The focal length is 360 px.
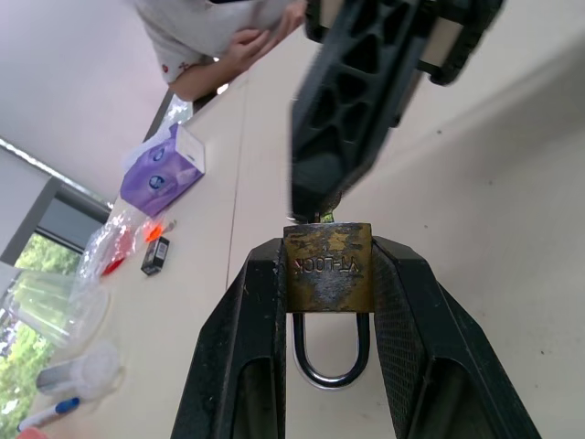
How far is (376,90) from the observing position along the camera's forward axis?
95 millimetres

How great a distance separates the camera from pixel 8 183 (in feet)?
2.852

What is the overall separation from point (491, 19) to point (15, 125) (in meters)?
1.143

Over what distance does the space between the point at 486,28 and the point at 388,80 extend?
0.037 metres

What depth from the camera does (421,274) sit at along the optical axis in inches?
2.87

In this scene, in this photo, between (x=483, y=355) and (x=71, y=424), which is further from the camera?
(x=71, y=424)

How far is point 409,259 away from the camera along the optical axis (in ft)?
0.257

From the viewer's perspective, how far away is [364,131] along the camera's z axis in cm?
9.8

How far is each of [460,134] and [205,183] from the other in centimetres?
35.5

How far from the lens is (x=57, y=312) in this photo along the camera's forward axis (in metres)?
0.478

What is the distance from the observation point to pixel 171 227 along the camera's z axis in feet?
1.673

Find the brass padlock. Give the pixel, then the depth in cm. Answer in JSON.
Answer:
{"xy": [328, 267], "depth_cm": 9.5}

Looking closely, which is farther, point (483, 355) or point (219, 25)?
point (219, 25)

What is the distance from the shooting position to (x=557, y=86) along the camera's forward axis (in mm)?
236

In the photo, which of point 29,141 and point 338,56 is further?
point 29,141

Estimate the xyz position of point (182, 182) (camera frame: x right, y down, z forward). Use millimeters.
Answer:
(-163, -57, 533)

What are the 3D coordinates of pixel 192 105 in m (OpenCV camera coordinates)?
(-0.286, -0.330, 1.027)

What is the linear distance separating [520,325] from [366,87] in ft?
0.499
